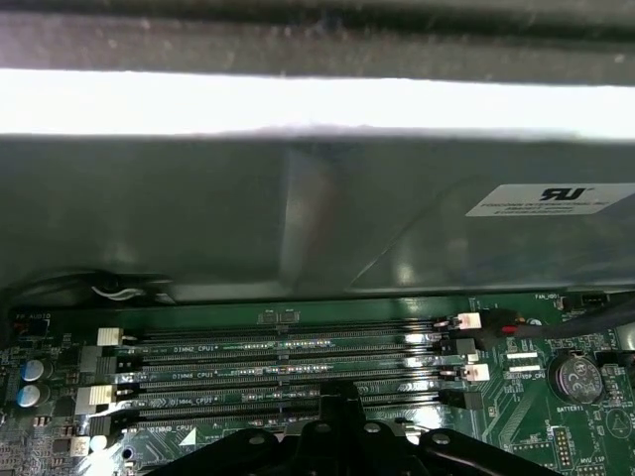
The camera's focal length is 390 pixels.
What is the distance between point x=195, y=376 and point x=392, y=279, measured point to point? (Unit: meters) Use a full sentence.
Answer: Point x=392, y=279 lies at a distance from point x=195, y=376 of about 0.089m.
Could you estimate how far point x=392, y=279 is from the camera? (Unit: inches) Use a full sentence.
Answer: The camera is separated from point x=392, y=279 by 5.7in.
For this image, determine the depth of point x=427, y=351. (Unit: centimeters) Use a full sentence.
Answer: In camera coordinates, point x=427, y=351 has a depth of 17.1cm.
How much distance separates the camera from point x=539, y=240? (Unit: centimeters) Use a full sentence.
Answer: The camera sees point x=539, y=240 at a depth of 10.5cm.
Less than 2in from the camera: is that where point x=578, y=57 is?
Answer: Yes.
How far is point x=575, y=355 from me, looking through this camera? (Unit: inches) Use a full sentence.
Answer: Measured from the camera, point x=575, y=355 is 6.9in away.
